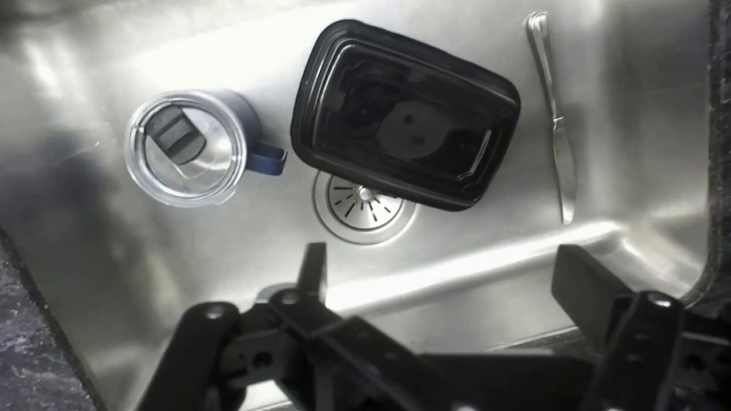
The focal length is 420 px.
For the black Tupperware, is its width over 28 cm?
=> No
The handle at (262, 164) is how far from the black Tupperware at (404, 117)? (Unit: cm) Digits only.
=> 13.4
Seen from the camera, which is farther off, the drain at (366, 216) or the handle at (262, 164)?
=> drain
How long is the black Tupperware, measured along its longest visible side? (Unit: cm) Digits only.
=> 20.1
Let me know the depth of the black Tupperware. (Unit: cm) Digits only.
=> 38.1
